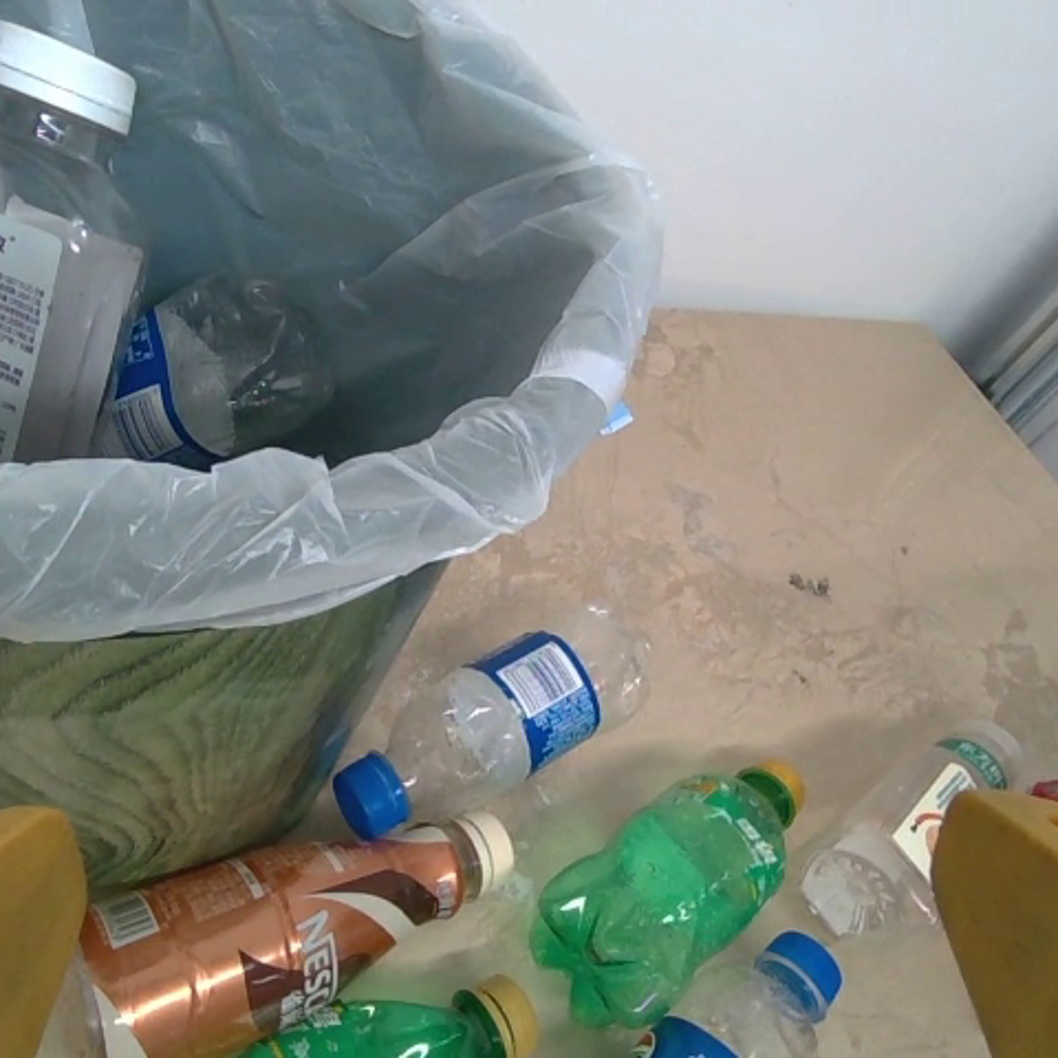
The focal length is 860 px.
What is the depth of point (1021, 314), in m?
0.80
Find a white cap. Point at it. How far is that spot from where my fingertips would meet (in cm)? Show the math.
Where the fingertips would meet: pixel (498, 837), depth ≈ 9.4 cm
White cap: pixel (23, 60), depth ≈ 23.6 cm
Ahead = object depth − fingertip depth = 23.6 − 9.4 = 14.2 cm
Right of the fingertips ≈ -13.1 cm
Down from the fingertips ≈ -16.3 cm
Straight-line distance = √(ahead² + right² + down²) = √(14.2² + (-13.1)² + (-16.3)²) = 25.3 cm
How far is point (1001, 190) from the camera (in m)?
0.71
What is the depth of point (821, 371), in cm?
70.6
